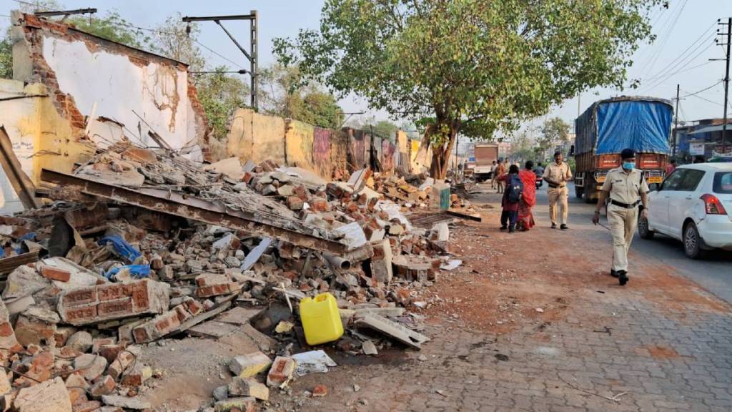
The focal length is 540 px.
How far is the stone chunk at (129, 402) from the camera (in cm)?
351.8
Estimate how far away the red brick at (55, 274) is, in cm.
507.4
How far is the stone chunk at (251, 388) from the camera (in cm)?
367.8
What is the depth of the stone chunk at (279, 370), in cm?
399.6
